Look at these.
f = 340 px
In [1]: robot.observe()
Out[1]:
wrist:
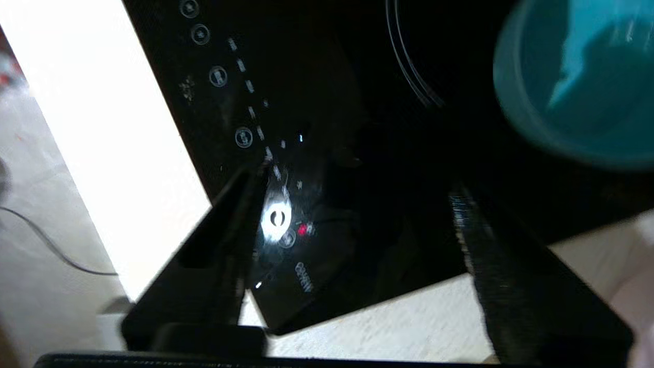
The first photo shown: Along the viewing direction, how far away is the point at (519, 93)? 0.166 m
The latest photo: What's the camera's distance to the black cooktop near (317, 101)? 0.228 m
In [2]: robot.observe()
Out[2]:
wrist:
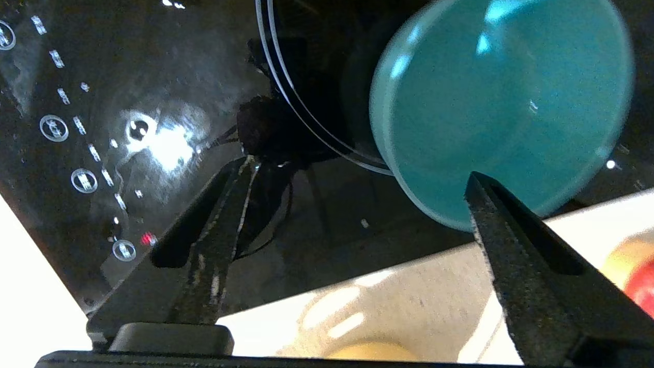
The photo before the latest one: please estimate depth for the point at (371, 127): 0.227 m
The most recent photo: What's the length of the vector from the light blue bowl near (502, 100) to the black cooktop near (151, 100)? 0.195 m
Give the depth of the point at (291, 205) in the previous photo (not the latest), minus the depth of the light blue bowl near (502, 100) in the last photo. 0.045 m
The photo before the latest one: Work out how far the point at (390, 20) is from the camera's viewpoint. 0.216 m
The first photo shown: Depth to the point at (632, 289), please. 0.225 m
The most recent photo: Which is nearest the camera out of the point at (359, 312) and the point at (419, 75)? The point at (419, 75)
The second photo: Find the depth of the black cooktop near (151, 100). 0.175 m
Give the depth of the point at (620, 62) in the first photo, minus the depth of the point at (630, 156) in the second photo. -0.033 m
